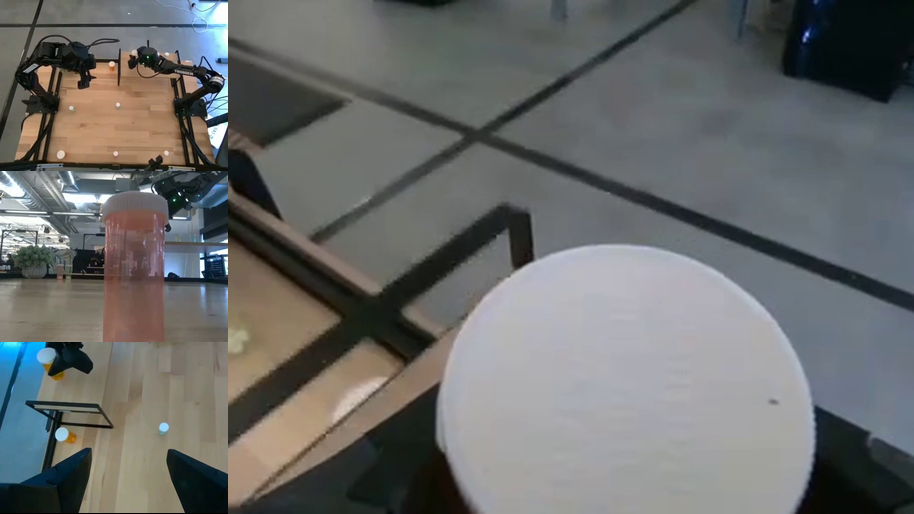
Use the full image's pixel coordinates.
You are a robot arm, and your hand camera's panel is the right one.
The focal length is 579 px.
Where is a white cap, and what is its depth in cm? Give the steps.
Location: (627, 511)
Opposite edges: (440, 420), (813, 420)
Span in the image = 813 - 440 = 373 px
Actual span ≈ 4.7 cm
Distance from the camera = focal length × actual span / span in the image = 579 × 4.7 / 373 = 7.3 cm
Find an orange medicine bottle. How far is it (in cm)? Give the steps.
Location: (627, 415)
Opposite edges: (462, 329), (795, 510)
Span in the image = √((795 - 462)² + (510 - 329)²) = 379 px
Actual span ≈ 4.8 cm
Distance from the camera = focal length × actual span / span in the image = 579 × 4.8 / 379 = 7.3 cm
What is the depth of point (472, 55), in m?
2.733
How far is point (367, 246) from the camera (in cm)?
177.7
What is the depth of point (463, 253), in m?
0.188
